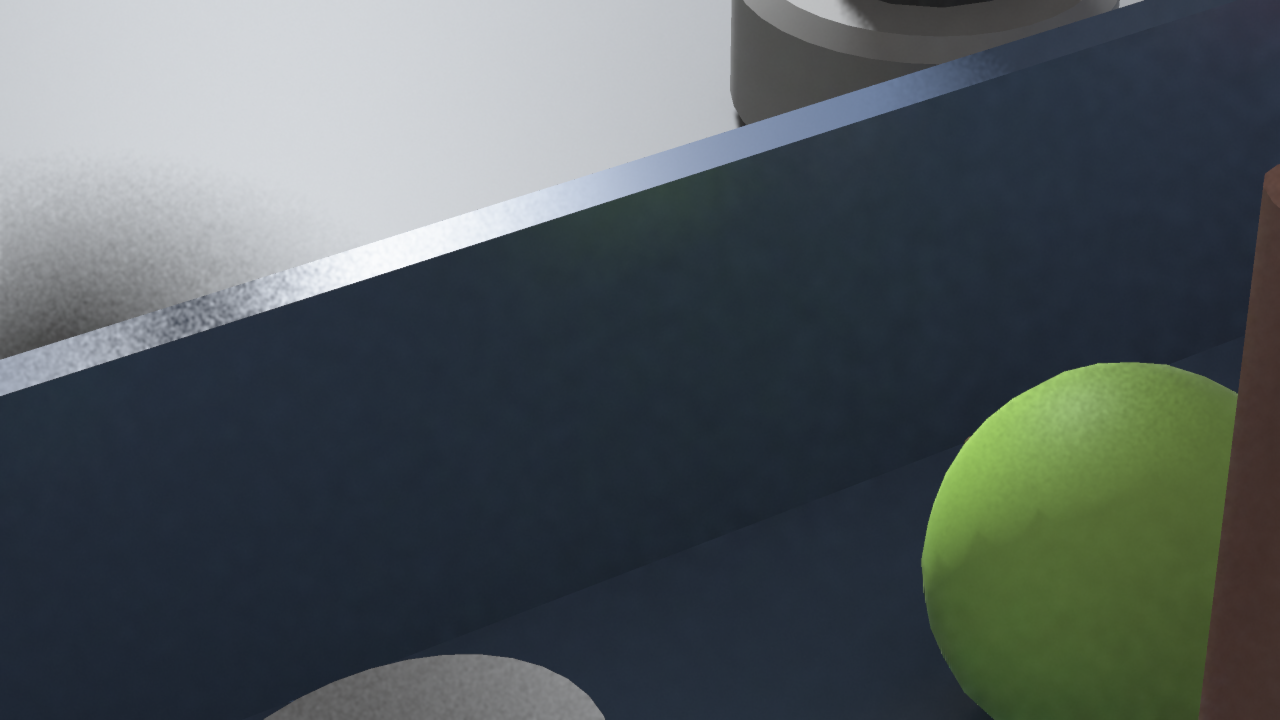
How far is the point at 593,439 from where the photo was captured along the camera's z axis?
1.652 ft

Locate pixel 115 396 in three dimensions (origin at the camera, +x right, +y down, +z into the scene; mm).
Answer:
(-74, 5, 448)

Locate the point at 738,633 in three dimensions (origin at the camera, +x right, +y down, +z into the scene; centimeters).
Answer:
(1.6, 4.4, 50.9)

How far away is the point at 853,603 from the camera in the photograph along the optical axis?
51.5 centimetres

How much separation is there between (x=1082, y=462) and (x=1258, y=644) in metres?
0.109

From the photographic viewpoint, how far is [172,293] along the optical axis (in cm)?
60.1

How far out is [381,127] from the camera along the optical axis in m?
0.655

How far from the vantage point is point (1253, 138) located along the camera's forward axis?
0.558 m

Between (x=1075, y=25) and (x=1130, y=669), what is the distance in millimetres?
131

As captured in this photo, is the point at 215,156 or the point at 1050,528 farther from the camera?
the point at 215,156

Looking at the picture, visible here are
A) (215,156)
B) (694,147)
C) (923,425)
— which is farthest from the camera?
(215,156)

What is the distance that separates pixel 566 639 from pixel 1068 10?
0.621ft

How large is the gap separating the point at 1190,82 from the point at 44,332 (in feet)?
0.707

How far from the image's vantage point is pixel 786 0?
0.627 m

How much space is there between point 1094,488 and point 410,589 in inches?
4.49

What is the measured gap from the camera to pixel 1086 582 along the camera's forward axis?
444mm

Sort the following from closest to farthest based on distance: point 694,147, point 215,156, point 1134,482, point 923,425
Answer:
point 1134,482, point 694,147, point 923,425, point 215,156

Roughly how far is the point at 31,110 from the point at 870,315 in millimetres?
220

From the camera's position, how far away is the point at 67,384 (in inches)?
17.41

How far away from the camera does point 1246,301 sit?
1.898 ft

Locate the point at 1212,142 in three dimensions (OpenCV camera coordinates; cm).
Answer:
(10.0, -3.8, 55.2)

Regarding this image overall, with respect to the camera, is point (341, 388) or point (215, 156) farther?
point (215, 156)

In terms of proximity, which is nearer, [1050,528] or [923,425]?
[1050,528]
